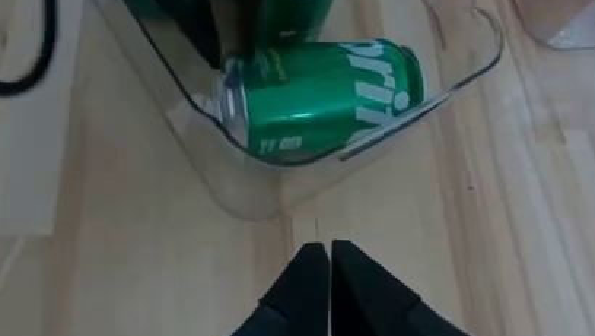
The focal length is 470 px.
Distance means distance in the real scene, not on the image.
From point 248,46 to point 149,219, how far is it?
0.392ft

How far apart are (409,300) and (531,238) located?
301 millimetres

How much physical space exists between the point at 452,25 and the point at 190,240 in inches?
11.23

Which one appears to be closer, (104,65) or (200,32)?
(200,32)

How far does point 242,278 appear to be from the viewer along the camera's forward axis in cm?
28.0

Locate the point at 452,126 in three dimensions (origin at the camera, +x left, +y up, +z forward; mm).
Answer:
(-116, 31, 364)

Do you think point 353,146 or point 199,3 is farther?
point 353,146

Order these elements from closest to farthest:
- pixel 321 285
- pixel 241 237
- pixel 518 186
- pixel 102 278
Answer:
pixel 321 285 < pixel 102 278 < pixel 241 237 < pixel 518 186

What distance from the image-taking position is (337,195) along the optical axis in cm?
31.8

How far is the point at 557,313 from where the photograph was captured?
12.50 inches

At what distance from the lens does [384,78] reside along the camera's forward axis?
0.920 ft

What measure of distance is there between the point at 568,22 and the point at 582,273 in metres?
0.23

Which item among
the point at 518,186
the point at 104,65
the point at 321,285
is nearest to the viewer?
the point at 321,285

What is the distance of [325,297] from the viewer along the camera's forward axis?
7.6 cm

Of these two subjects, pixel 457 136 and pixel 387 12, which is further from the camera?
pixel 387 12

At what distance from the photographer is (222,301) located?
271mm

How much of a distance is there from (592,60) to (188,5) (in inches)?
14.71

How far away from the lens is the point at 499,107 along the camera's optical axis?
15.07 inches

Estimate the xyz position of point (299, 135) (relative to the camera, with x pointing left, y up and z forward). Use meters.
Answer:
(-0.001, 0.019, 0.273)

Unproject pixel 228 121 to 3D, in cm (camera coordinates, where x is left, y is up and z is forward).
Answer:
(4.0, 2.6, 27.1)

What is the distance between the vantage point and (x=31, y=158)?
0.920 ft

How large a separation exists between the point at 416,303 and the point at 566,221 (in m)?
0.33

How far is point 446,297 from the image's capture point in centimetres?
30.4
